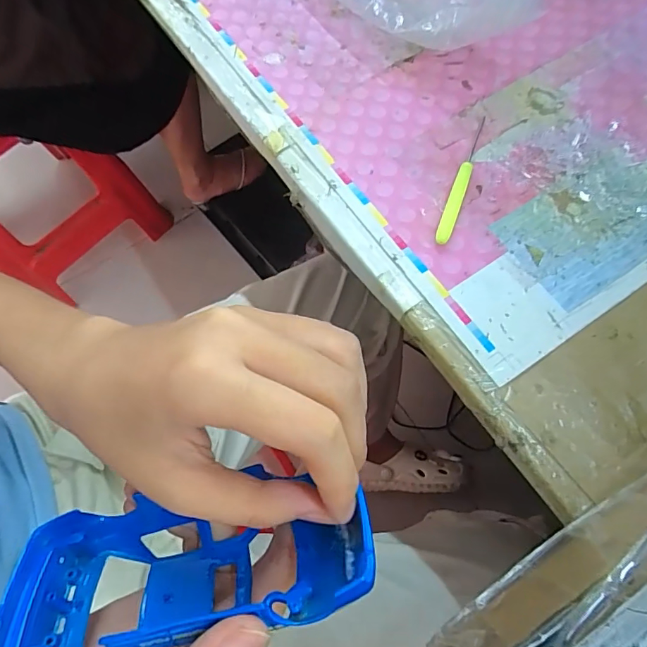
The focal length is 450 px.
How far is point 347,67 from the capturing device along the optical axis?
0.34 metres

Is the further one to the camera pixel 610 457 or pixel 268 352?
pixel 610 457

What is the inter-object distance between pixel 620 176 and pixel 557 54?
119mm

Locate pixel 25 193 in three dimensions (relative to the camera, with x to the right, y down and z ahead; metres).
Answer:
(-0.882, -0.385, 1.327)

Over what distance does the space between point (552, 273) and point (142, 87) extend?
0.72 meters

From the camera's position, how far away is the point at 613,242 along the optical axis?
275mm

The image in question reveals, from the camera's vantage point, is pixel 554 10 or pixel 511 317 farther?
pixel 554 10

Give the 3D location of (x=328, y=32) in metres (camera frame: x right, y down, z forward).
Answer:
(0.004, -0.228, 0.352)

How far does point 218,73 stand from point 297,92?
63 millimetres

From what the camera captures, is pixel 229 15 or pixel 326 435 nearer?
pixel 326 435

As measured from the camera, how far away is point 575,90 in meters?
0.32

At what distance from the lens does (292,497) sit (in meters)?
0.15

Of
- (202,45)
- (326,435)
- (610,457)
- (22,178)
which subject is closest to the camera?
(326,435)

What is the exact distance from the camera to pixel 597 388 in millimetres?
240

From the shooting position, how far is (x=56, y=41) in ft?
2.12

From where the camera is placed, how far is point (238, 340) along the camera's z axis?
5.29 inches

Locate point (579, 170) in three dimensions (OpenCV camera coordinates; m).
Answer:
(0.165, -0.098, 0.288)

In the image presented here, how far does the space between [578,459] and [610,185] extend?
17.7cm

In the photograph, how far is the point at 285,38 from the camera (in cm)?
34.9

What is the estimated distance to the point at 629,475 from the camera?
22.2cm

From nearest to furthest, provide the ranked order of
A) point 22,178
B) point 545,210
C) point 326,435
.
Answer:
1. point 326,435
2. point 545,210
3. point 22,178

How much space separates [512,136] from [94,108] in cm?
70.0

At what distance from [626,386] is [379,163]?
0.649 ft
